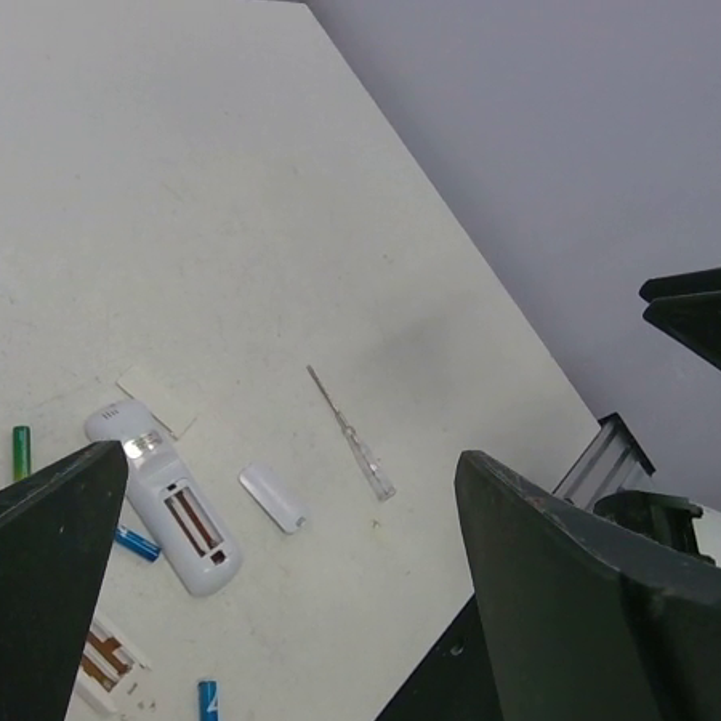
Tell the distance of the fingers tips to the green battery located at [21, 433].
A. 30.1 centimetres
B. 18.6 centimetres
A.
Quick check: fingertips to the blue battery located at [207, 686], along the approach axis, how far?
2.2 centimetres
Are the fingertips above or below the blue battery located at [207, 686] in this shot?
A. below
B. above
B.
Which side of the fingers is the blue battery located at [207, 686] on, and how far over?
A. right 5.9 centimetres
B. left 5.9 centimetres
B.
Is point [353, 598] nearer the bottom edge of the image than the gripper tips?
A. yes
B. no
A.
